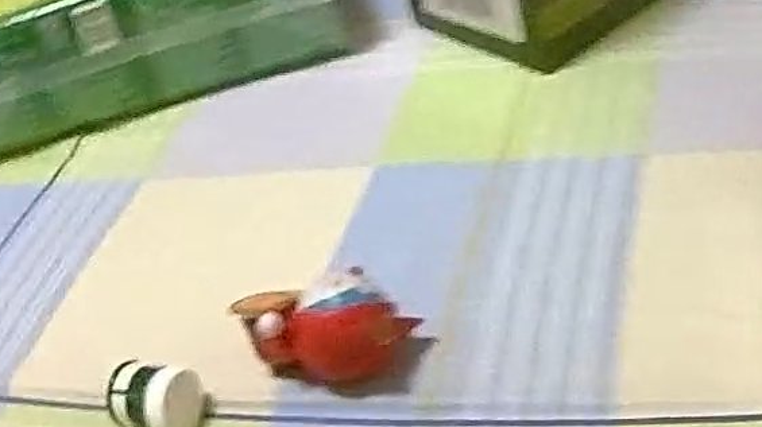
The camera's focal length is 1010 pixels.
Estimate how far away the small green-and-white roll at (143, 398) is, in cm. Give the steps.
True size ~ 4.7 cm
Edges: (105, 389), (209, 415)
Size in the image = sqrt((209 - 105)**2 + (415 - 389)**2) = 107 px
Distance = focal length * true size / size in the image = 1010 * 4.7 / 107 = 44.4 cm
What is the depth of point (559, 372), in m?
0.414
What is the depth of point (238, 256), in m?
0.510
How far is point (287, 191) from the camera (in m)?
0.545
